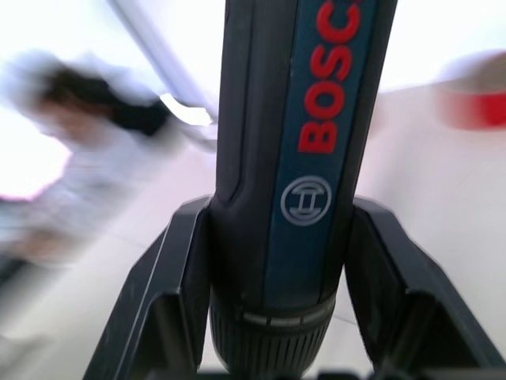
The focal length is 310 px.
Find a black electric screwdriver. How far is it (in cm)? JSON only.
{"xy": [303, 61], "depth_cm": 5.7}
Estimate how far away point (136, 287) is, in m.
0.060
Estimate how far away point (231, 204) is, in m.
0.071
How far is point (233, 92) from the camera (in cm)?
6.5
